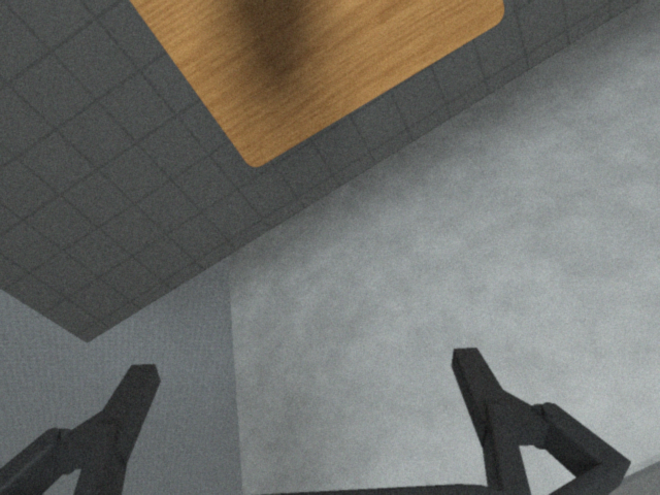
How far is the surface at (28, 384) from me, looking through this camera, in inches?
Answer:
about 56.3 inches
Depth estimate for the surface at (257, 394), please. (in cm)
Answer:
about 67.6 centimetres
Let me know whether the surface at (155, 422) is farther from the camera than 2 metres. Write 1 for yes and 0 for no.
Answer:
0
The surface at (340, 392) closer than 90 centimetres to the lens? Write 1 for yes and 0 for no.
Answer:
1
